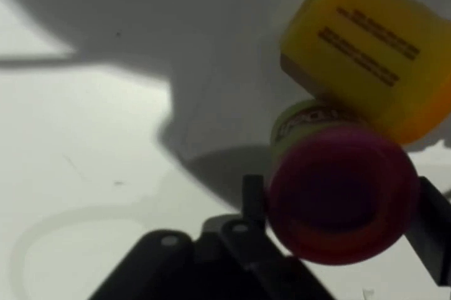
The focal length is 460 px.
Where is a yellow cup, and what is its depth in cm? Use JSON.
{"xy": [385, 59], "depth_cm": 14.4}
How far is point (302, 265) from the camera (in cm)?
10.1
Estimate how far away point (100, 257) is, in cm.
22.1
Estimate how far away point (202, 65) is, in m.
0.19
